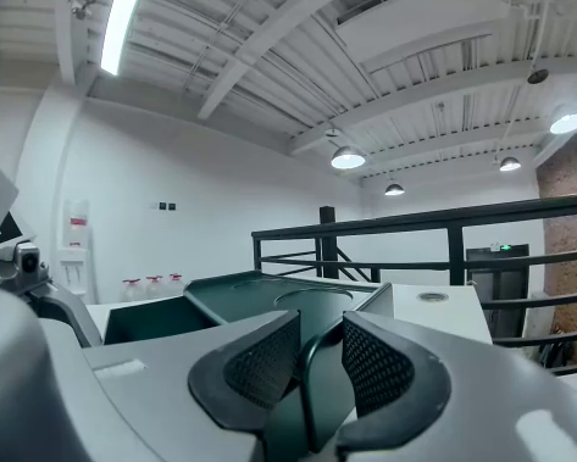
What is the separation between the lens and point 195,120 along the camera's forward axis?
2.351m

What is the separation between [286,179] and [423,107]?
9.162 feet

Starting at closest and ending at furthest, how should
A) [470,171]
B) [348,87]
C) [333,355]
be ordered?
[333,355], [348,87], [470,171]

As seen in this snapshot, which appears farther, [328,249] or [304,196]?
[304,196]

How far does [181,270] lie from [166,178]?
3.928 ft

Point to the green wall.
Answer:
[308,408]

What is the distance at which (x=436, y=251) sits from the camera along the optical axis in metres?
3.422

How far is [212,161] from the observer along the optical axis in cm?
259.9

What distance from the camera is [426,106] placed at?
211.4 cm

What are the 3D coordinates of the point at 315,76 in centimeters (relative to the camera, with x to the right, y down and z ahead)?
(28.4, -204.9, 197.1)

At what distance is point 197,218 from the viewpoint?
2.471 m

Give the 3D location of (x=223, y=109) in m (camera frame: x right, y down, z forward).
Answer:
(-1.096, -1.930, 2.612)

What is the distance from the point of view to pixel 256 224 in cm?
306.0

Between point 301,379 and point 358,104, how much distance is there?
338.2 cm

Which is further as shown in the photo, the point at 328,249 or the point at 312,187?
the point at 312,187

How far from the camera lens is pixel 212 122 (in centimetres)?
255.2

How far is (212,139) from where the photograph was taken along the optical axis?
8.465ft

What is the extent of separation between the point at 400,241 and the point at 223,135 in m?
4.349
